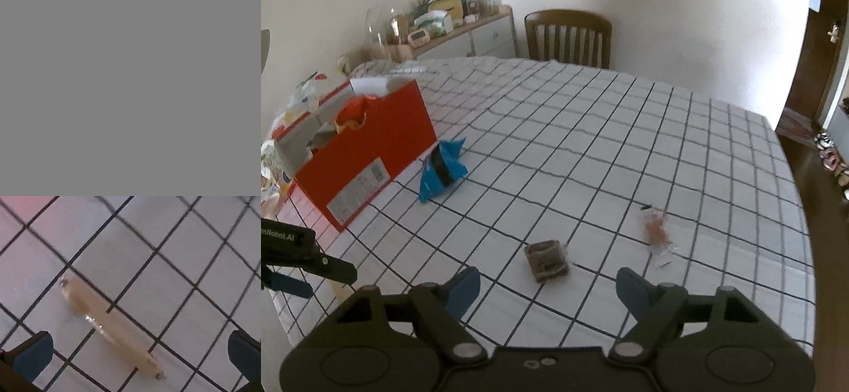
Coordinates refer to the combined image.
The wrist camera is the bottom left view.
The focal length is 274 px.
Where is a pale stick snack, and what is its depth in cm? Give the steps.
Pixel: (107, 321)
Edges: (103, 337), (121, 318)
Apparent size = sqrt((121 - 103)^2 + (337 - 318)^2) = 26 px
Actual size ≈ 1.6 cm
Distance = focal length * actual size / apparent size = 274 * 1.6 / 26 = 16.9 cm
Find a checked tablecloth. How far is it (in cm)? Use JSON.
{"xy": [180, 251], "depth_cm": 19.4}
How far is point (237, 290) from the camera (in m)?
0.204
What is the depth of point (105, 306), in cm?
16.9
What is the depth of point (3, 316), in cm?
14.8
